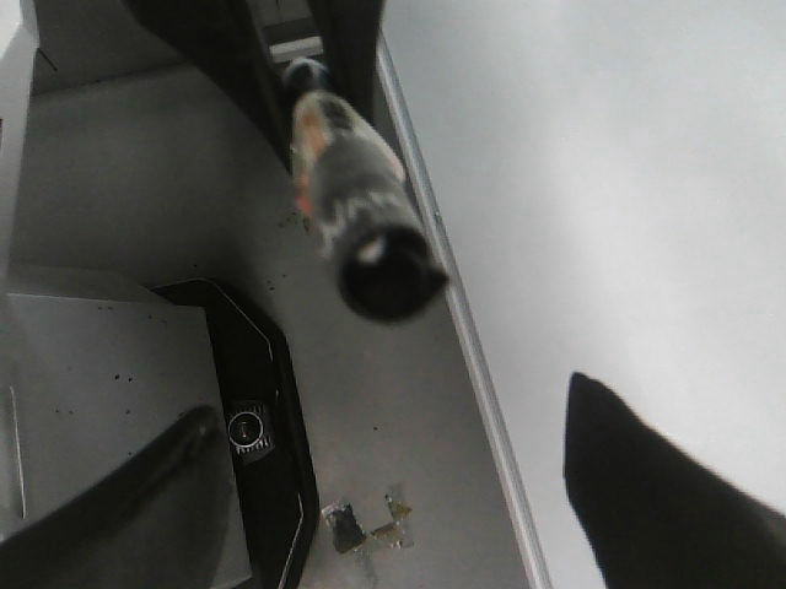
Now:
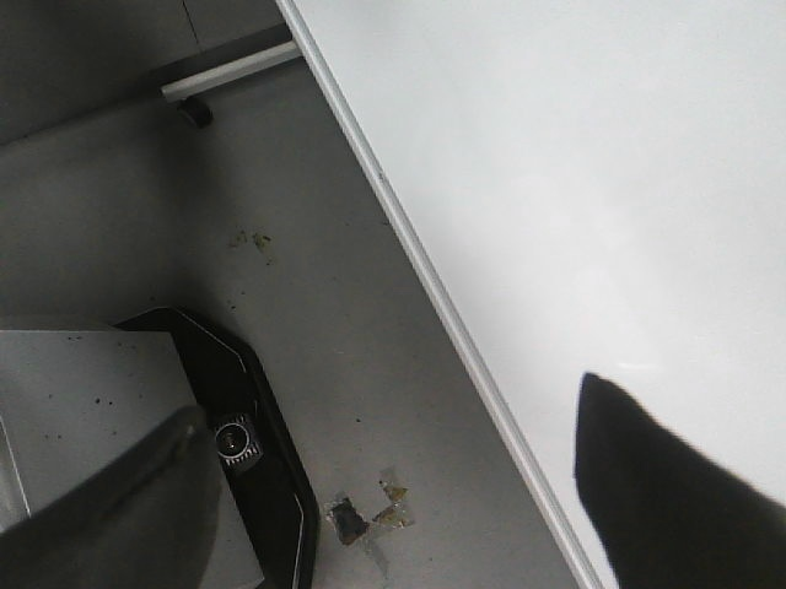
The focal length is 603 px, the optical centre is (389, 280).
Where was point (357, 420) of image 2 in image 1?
[375, 428]
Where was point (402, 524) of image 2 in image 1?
[399, 544]
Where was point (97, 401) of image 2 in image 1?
[116, 377]
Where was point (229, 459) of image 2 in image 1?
[239, 447]
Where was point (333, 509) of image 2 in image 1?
[334, 514]
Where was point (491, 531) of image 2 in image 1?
[490, 571]
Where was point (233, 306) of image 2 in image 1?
[272, 288]
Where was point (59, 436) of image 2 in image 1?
[70, 412]
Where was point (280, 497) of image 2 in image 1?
[283, 494]
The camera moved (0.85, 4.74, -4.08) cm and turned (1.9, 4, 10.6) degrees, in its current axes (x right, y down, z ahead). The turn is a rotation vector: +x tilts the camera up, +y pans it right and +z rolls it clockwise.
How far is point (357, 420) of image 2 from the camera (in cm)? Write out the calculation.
In image 1: (375, 428)
Lens distortion: small
Without the rotation = (375, 428) rotated by (-1.9, -4, -10.6) degrees = (362, 454)
Parallax in y = 454 - 420 = 34 px
Pixels from centre = 454 - 280 = 174 px
Depth = (focal length · move down - pixels from centre · move ahead) / parallax = (603 · 4.74 - 174 · (-4.08)) / 34 = (2858.22 - (-709.92)) / 34 = 3568.14 / 34 = 104.9 cm
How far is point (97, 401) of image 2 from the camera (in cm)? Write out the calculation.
In image 1: (116, 377)
Lens distortion: small
Without the rotation = (116, 377) rotated by (-1.9, -4, -10.6) degrees = (87, 456)
Parallax in y = 456 - 401 = 55 px
Pixels from centre = 456 - 280 = 176 px
Depth = (focal length · move down - pixels from centre · move ahead) / parallax = (603 · 4.74 - 176 · (-4.08)) / 55 = (2858.22 - (-718.08)) / 55 = 3576.3 / 55 = 65.0 cm
